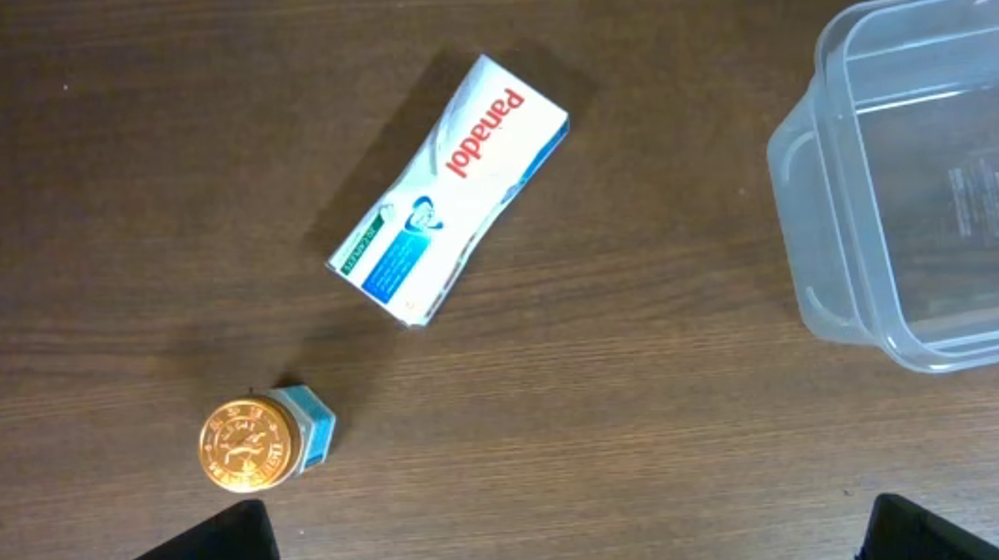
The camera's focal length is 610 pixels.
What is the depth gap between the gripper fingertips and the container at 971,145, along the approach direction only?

9.7 in

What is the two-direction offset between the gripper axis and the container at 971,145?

8.0 in right and 0.6 in up

